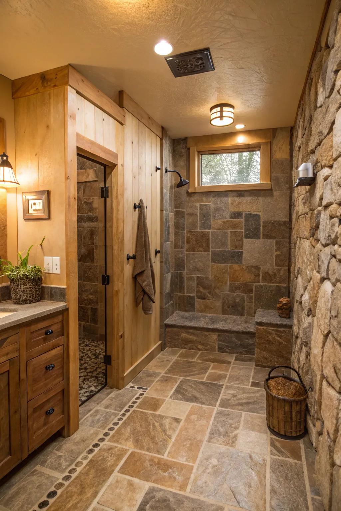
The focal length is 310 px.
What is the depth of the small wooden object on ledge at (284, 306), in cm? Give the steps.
Endpoints: (284, 297), (284, 318)
Real size ≈ 23.1 cm
Size in pixels = 318 - 297 = 21 px
Distance from the camera = focal length * real size / size in pixels = 310 * 23.1 / 21 = 341.0 cm
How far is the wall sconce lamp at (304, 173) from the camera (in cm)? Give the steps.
Endpoints: (304, 162), (304, 186)
Real size ≈ 15.9 cm
Size in pixels = 186 - 162 = 24 px
Distance from the camera = focal length * real size / size in pixels = 310 * 15.9 / 24 = 205.4 cm
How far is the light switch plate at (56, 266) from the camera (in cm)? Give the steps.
Endpoints: (56, 256), (56, 274)
Real size ≈ 12.2 cm
Size in pixels = 274 - 256 = 18 px
Distance from the camera = focal length * real size / size in pixels = 310 * 12.2 / 18 = 210.1 cm
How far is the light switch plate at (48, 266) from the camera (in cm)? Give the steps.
Endpoints: (48, 256), (48, 273)
Real size ≈ 11.8 cm
Size in pixels = 273 - 256 = 17 px
Distance from the camera = focal length * real size / size in pixels = 310 * 11.8 / 17 = 215.2 cm
